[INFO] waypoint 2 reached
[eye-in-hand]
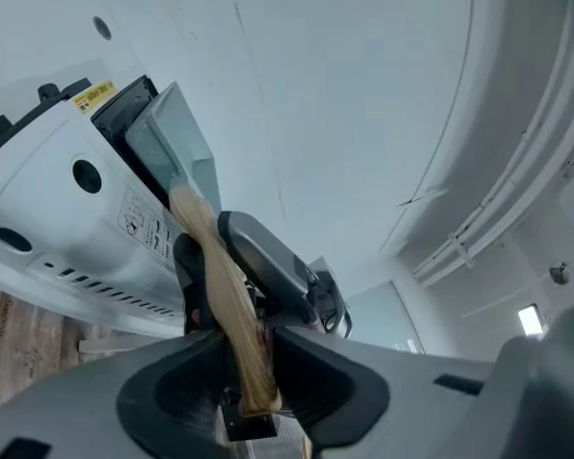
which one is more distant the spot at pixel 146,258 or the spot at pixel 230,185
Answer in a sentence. That's the spot at pixel 230,185.
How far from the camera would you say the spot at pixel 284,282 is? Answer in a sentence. I'd estimate 0.128 meters.
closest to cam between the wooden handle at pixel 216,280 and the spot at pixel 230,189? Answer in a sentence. The wooden handle at pixel 216,280 is the nearer one.
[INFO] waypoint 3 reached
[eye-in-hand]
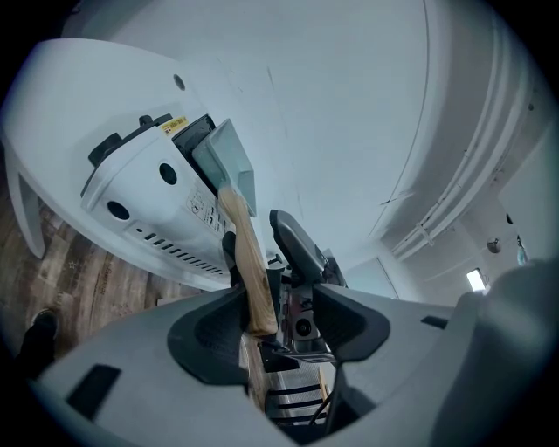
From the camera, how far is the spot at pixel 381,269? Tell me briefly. Somewhere near 2.018 meters.
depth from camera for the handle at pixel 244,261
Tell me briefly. Close to 0.089 meters.
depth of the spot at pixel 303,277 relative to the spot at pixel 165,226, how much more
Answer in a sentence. The spot at pixel 303,277 is 0.045 meters farther back.
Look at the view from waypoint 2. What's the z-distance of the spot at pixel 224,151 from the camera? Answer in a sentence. It's 0.652 meters away.
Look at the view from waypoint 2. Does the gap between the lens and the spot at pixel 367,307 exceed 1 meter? yep
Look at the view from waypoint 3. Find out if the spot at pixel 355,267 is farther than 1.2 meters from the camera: yep
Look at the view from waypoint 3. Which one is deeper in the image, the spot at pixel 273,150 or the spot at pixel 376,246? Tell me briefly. The spot at pixel 376,246.
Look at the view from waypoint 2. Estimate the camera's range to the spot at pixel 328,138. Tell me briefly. About 0.769 meters.
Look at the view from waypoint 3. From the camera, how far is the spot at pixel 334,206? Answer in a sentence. Its depth is about 1.094 meters.
